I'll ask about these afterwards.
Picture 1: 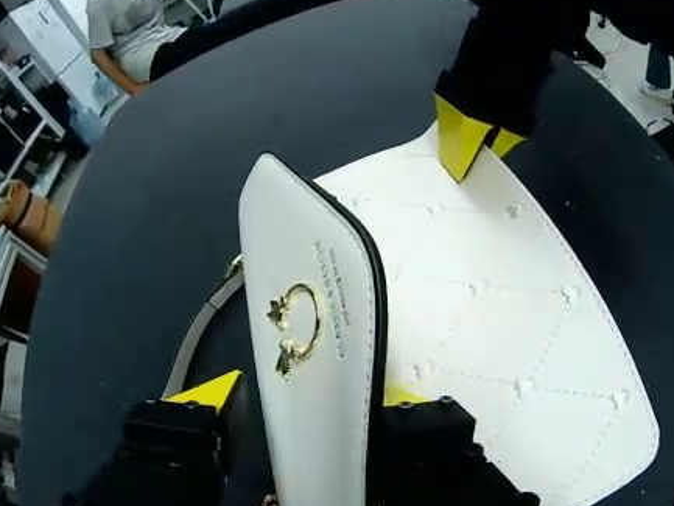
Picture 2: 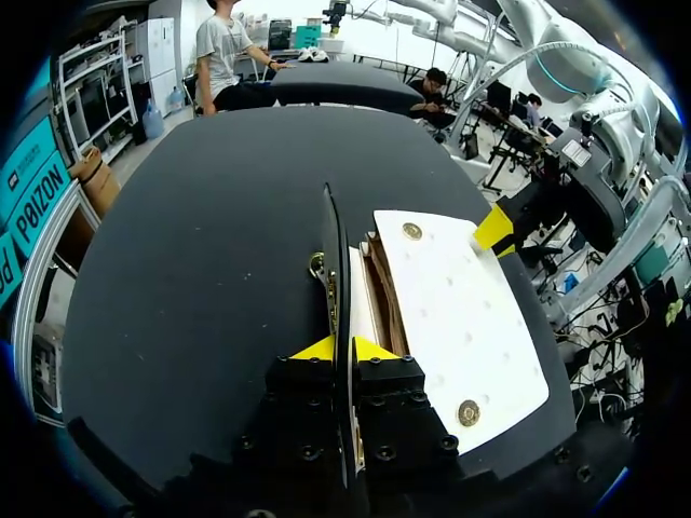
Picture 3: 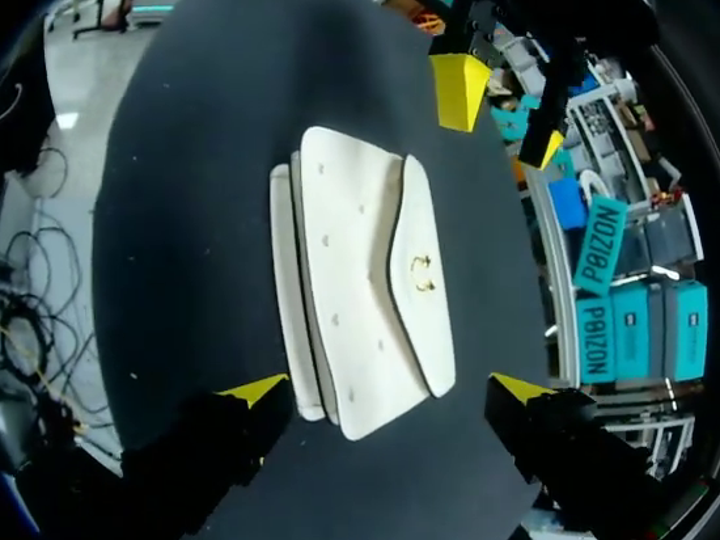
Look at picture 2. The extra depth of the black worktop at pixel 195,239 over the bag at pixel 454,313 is 8.4 cm.
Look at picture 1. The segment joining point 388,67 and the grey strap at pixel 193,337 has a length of 33.2 cm.
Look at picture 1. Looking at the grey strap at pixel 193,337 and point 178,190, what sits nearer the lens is the grey strap at pixel 193,337.
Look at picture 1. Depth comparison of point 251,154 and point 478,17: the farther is point 251,154.
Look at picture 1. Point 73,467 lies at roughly 16.4 cm from the camera.
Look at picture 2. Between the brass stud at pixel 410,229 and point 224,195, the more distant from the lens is point 224,195.
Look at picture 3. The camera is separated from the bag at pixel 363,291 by 17.0 cm.
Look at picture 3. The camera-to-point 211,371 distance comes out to 15.3 cm.
